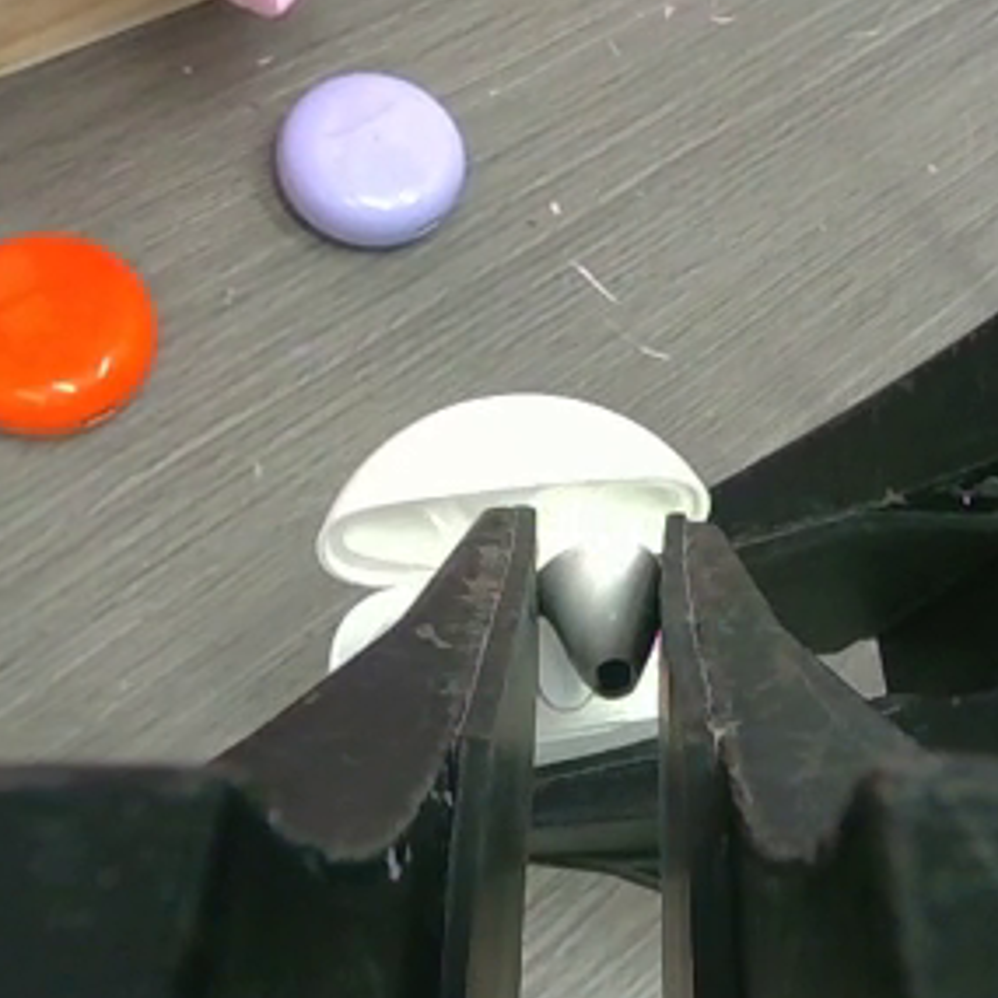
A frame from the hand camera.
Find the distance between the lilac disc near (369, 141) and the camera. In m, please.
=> 0.355 m.
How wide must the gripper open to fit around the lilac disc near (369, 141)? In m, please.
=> 0.048 m.
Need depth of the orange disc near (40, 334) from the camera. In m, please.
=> 0.311 m.
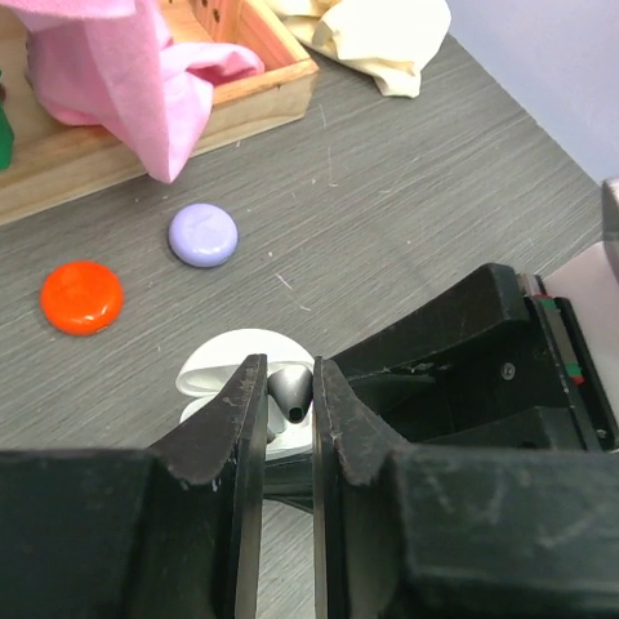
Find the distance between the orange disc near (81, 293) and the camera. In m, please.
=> 0.315 m.
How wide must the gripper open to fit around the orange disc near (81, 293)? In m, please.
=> 0.048 m.
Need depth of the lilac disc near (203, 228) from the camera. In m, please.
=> 0.357 m.
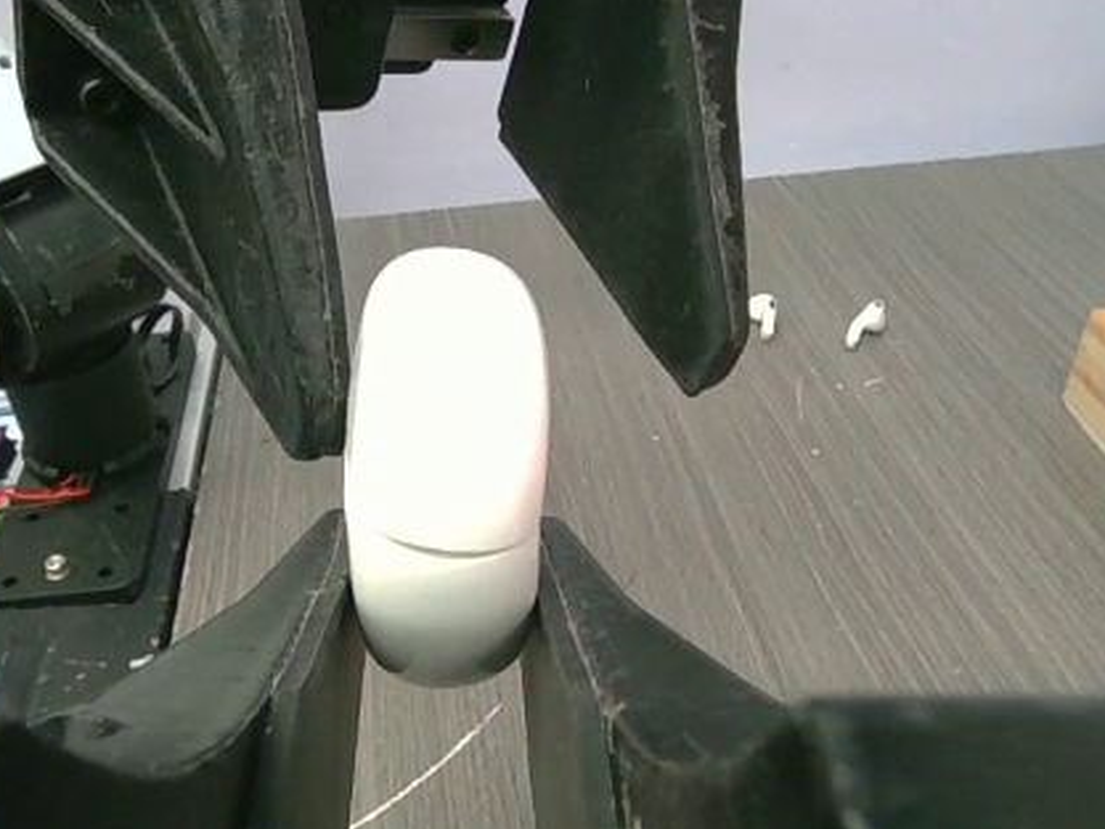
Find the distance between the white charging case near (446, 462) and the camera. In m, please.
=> 0.104 m.
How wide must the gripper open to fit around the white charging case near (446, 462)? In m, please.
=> 0.021 m.
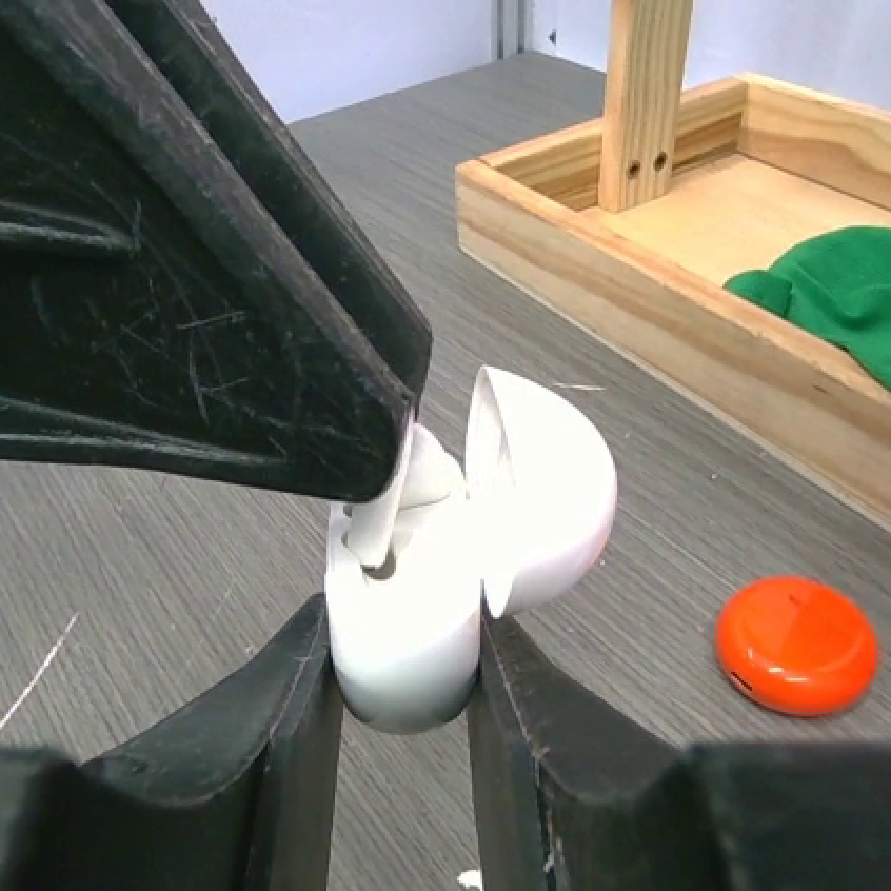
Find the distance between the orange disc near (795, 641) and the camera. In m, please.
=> 0.262 m.
